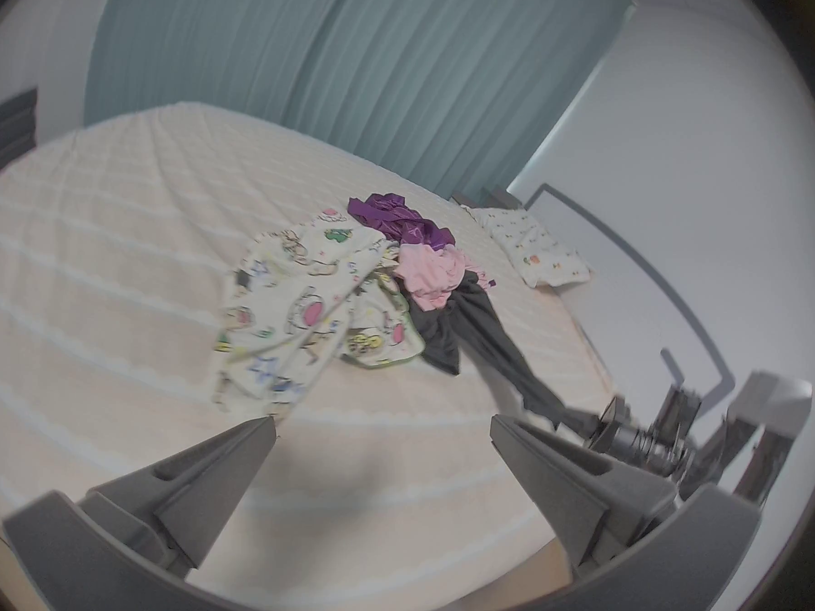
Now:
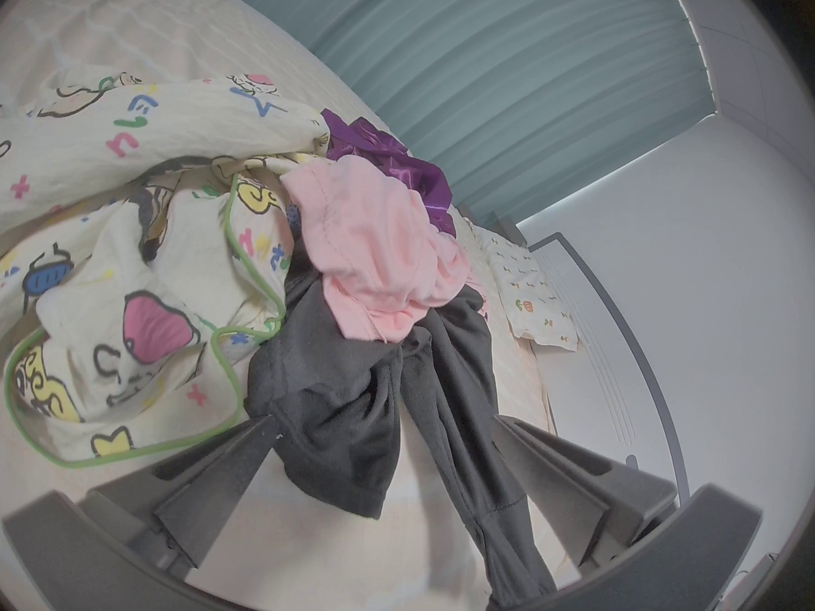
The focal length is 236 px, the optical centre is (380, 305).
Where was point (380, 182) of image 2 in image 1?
[415, 252]
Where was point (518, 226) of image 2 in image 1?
[509, 190]
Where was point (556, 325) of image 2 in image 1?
[564, 265]
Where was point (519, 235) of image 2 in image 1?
[513, 199]
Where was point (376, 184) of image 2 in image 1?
[415, 254]
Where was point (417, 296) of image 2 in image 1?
[443, 288]
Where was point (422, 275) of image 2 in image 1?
[442, 280]
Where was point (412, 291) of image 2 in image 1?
[441, 287]
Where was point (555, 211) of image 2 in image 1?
[535, 163]
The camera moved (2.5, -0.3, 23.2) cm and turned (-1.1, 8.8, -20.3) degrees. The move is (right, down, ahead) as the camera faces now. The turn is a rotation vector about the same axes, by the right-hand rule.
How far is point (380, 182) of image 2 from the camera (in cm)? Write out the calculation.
Match in image 1: (415, 252)
Lens distortion: too large to triangulate
Estimated depth ≈ 13.0 cm
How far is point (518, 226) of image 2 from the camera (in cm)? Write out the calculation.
Match in image 1: (509, 190)
Lens distortion: too large to triangulate
Estimated depth ≈ 143.7 cm
